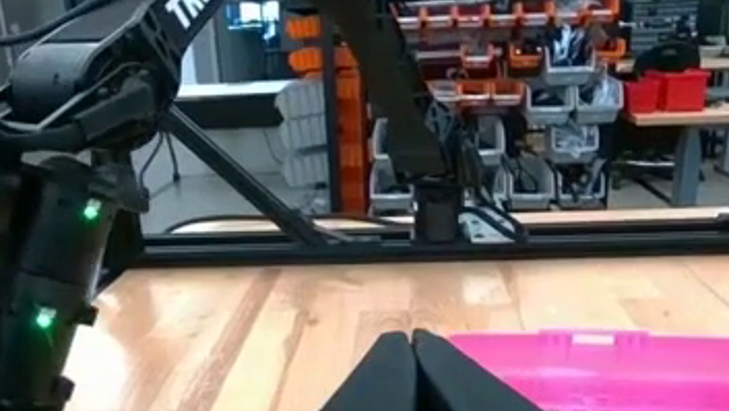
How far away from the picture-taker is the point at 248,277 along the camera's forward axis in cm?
68.9

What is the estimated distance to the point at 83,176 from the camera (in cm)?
30.6

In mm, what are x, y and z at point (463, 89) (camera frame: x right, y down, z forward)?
(318, -371, 2196)

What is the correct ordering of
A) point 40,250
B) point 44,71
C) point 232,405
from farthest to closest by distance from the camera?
1. point 232,405
2. point 44,71
3. point 40,250

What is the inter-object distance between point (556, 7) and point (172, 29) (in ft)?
6.253

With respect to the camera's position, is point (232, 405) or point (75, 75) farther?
point (232, 405)

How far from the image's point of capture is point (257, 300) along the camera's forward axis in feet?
2.062

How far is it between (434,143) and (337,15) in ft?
0.580

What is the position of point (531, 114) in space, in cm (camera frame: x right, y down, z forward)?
(51.3, -27.8, 209.6)

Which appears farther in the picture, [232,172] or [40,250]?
[232,172]

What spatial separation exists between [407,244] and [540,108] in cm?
150.0

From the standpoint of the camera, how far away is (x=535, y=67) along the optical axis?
6.822 feet

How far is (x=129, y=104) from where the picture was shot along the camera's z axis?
32.3cm

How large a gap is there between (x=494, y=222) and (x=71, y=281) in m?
0.517

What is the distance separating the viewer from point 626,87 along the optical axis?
2142mm

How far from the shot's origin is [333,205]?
8.268 ft

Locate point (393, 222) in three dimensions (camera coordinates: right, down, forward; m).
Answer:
(0.036, 0.022, 0.849)

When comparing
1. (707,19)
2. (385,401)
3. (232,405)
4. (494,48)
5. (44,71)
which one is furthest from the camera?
(707,19)

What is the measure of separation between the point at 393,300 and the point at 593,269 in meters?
0.207

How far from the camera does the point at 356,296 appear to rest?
2.071 feet

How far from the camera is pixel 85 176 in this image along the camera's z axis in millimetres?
307

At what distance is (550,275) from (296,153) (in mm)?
2002

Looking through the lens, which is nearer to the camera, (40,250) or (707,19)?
(40,250)
